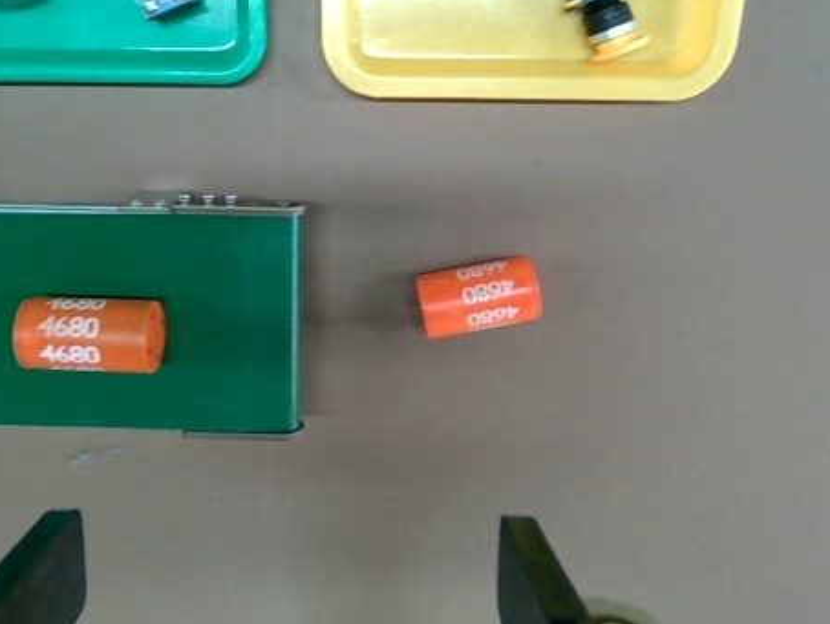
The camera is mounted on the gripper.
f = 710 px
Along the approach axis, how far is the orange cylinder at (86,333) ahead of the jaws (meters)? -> 0.273 m
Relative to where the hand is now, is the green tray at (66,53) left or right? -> left
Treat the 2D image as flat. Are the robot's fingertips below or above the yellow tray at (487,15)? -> below
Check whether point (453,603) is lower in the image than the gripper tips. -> yes
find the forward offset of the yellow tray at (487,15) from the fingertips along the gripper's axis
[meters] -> 0.330 m
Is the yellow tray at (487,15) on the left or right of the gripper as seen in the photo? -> right
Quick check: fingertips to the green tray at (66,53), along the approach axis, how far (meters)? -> 0.332 m
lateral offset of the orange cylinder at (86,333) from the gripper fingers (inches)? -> 5.7 in to the left
